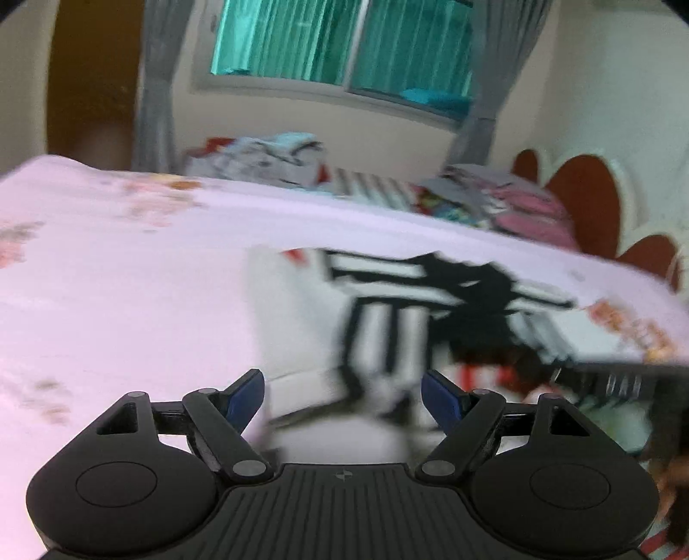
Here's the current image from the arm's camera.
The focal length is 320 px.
- Find the real distance, not the image one, between the shirt at <387, 327> and the surface at <380, 65>. I need it in centimetres. Roughly is fine. Digits only.
= 184
- Need the camera-distance difference: the surface at <213, 51> minus the surface at <292, 303>. I need it in centimetres. Roughly is fine. Digits only.
= 98
- what is distance of the surface at <380, 65> to the camera
I need it in centimetres. Roughly is fine. Digits only.
= 150
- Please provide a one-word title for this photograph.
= Laundry
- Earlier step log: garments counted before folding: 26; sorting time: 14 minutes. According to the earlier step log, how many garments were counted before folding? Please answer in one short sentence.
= The log records that 26 garments were counted before folding.
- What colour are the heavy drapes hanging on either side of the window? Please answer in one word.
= Grey
- Depth estimate for the shirt at <387, 327>, please. I need it in centimetres. Roughly is fine. Digits only.
= 29
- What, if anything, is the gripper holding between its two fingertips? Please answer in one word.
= Nothing
